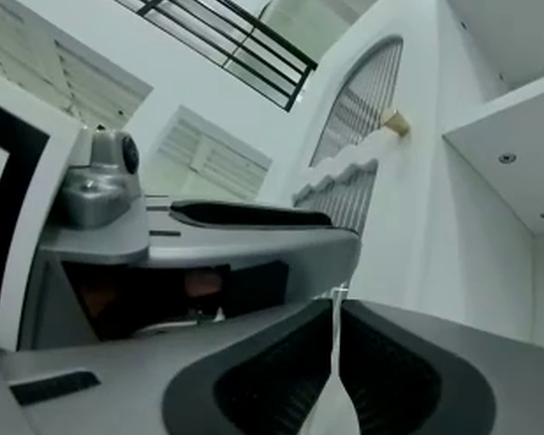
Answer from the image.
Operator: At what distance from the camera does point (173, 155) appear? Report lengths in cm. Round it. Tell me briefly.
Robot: 297 cm.
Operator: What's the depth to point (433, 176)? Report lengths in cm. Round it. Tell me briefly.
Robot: About 17 cm from the camera.
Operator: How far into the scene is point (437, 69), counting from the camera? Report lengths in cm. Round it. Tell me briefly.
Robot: About 20 cm.
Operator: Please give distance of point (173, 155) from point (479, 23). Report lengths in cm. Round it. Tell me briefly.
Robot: 308 cm
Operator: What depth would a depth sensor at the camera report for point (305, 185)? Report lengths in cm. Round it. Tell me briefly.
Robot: Its depth is about 36 cm.
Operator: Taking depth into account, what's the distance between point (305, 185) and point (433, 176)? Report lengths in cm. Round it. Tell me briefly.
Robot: About 21 cm, straight-line.
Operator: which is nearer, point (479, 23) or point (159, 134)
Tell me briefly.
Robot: I'd say point (479, 23).
